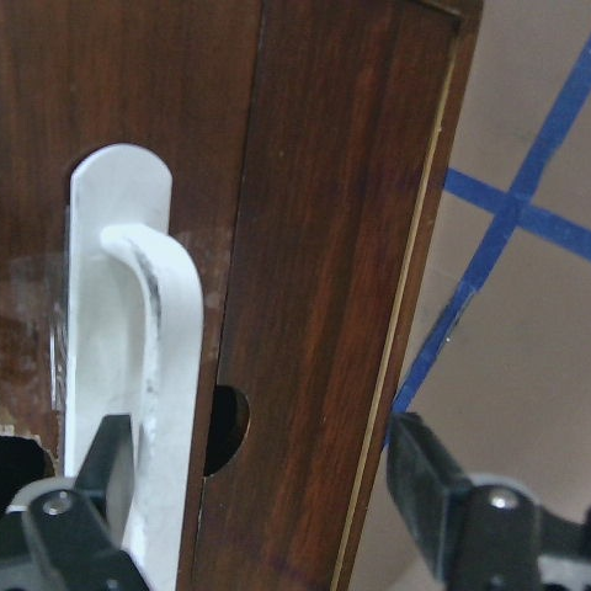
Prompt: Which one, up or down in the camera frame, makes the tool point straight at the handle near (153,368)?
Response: up

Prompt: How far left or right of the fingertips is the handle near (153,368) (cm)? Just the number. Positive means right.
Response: -2.7

